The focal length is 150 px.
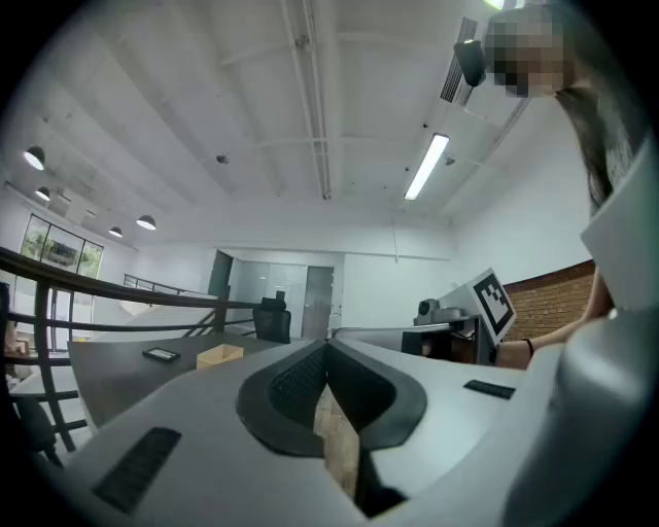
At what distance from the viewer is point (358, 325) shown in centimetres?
270.0

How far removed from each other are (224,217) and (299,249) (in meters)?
2.144

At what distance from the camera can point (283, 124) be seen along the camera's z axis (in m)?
1.835

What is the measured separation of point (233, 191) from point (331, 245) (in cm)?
292.4

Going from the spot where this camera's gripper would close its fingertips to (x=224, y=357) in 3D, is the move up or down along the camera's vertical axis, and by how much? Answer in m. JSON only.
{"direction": "down", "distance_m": 0.433}

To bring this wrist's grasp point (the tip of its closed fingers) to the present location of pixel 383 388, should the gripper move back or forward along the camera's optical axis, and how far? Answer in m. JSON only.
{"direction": "back", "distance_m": 0.055}

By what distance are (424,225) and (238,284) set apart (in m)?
5.675

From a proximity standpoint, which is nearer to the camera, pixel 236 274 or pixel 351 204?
pixel 351 204

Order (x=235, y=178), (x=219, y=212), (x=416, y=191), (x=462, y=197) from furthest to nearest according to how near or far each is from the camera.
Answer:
1. (x=219, y=212)
2. (x=235, y=178)
3. (x=462, y=197)
4. (x=416, y=191)

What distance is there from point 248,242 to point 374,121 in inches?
125.93

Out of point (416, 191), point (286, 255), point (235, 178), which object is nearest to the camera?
point (416, 191)

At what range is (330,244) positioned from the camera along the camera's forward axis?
3.065 meters

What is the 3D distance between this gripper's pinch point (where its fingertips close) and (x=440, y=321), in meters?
0.112

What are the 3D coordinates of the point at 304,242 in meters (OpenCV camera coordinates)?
(-0.449, -0.430, 3.105)

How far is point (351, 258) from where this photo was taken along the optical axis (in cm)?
300.8

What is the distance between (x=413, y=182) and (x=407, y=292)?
1985mm

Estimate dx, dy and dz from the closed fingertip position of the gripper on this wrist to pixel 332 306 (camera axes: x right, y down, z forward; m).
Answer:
(0.154, 1.171, 4.236)

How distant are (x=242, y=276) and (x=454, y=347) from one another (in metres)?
5.622

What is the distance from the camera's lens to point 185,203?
338.9 cm

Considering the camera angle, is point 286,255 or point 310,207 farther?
point 286,255

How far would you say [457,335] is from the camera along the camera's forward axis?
105 mm

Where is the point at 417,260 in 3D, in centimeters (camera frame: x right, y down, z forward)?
(189.8, -5.5, 296.4)

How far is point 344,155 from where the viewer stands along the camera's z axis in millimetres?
2345

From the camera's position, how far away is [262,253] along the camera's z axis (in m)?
4.632

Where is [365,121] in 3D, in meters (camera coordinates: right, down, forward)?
(0.544, -2.001, 1.704)

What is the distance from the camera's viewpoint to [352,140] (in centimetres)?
191.7

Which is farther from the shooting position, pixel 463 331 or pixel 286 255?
pixel 286 255
